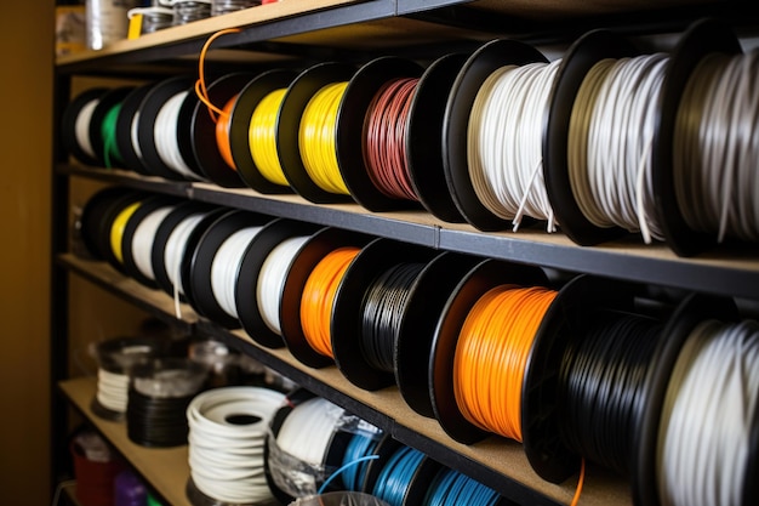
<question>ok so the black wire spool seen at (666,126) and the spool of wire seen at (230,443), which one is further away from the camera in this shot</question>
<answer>spool of wire</answer>
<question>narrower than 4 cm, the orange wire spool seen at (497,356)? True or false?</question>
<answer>false</answer>
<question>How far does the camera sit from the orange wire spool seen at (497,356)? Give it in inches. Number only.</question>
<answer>43.7</answer>
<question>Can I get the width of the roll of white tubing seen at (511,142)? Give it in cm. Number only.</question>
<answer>7.4</answer>
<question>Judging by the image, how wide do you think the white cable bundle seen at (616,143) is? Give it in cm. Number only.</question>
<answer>7.6</answer>
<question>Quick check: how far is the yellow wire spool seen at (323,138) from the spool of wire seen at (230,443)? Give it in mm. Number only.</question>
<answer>523</answer>
